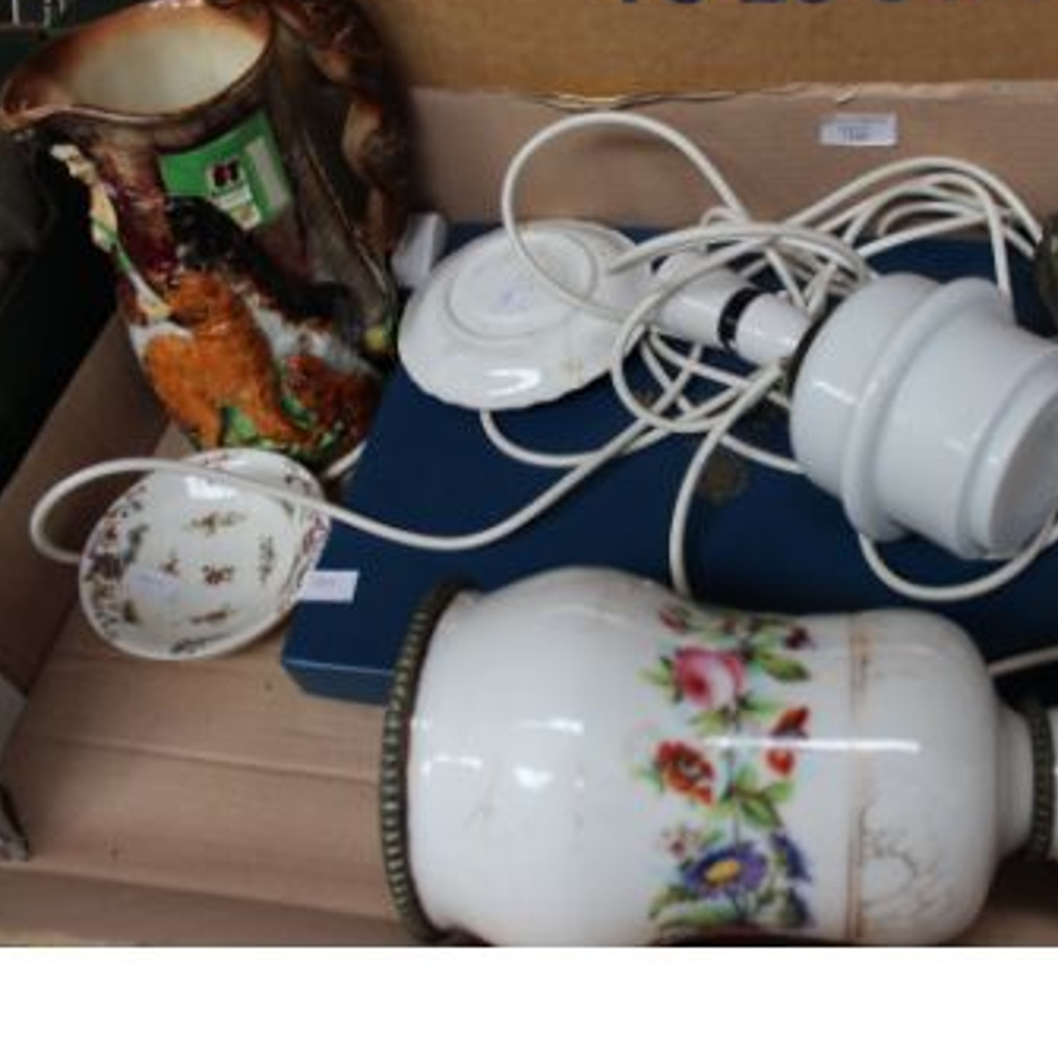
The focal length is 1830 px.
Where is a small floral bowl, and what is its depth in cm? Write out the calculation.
Position in the image: (200, 560)
Endpoints: (86, 617), (320, 494)
Size in pixels = sqrt((320 - 86)^2 + (617 - 494)^2) = 264 px
Actual size: about 10.7 cm
Depth = focal length * actual size / size in pixels = 1830 * 10.7 / 264 = 74.2 cm
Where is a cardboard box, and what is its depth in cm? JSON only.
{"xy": [810, 20], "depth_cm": 72.0}
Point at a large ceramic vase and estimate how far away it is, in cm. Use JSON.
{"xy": [847, 769], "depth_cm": 55.2}
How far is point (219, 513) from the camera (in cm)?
75.2
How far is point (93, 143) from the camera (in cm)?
65.3
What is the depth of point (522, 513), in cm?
68.9
